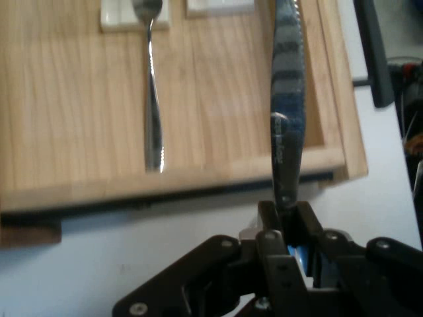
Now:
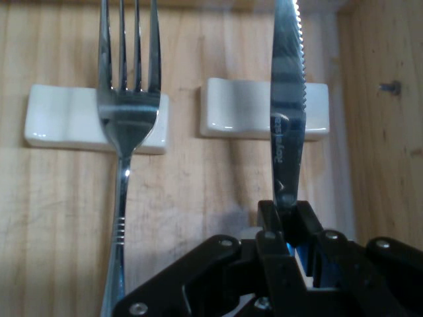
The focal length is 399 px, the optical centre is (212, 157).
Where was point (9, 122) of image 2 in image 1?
[91, 23]
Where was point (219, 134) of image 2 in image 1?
[195, 13]
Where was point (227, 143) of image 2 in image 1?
[202, 19]
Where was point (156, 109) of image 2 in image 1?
[160, 2]
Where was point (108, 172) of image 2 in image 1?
[142, 41]
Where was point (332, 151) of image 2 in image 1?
[260, 16]
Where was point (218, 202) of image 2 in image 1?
[200, 50]
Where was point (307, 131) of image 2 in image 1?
[241, 3]
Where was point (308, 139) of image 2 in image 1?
[244, 9]
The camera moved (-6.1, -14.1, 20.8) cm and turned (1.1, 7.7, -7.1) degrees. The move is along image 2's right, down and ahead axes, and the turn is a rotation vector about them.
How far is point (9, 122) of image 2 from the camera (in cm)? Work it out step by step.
Same point in image 1: (91, 23)
Lens distortion: small
Without the rotation = (91, 23) rotated by (-1.1, -7.7, 7.1) degrees = (49, 7)
Shift in y = 7 − 122 = -115 px
Pixels from centre = 7 − 157 = -150 px
Depth = (focal length × move down − pixels from centre × move ahead) ÷ shift = (399 × (-14.1) − (-150) × 20.8) ÷ (-115) = (-5625.9 − (-3120)) ÷ (-115) = -2505.9 ÷ (-115) = 21.8 cm
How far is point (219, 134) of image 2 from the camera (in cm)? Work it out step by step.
Same point in image 1: (195, 13)
Lens distortion: small
Without the rotation = (195, 13) rotated by (-1.1, -7.7, 7.1) degrees = (159, 16)
Shift in y = 16 − 134 = -118 px
Pixels from centre = 16 − 157 = -141 px
Depth = (focal length × move down − pixels from centre × move ahead) ÷ shift = (399 × (-14.1) − (-141) × 20.8) ÷ (-118) = (-5625.9 − (-2932.8)) ÷ (-118) = -2693.1 ÷ (-118) = 22.8 cm
